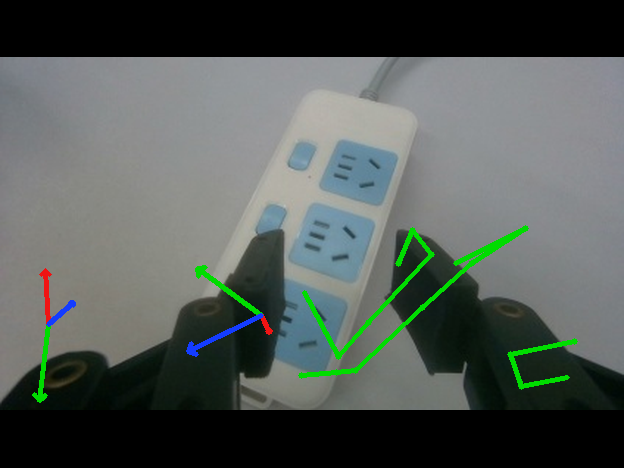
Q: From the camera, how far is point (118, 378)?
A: About 6.0 centimeters.
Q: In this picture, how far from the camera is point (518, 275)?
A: About 17.3 centimeters.
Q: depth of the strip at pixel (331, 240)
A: About 15.6 centimeters.
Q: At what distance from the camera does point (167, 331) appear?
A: About 17.4 centimeters.
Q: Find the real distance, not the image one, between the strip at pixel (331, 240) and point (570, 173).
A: About 15.8 centimeters.
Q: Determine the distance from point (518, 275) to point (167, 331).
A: About 19.4 centimeters.
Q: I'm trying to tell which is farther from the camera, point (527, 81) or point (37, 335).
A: Point (527, 81).
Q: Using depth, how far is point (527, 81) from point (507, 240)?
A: About 12.6 centimeters.
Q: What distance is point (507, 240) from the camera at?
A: About 18.1 centimeters.
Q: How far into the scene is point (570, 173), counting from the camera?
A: About 19.4 centimeters.
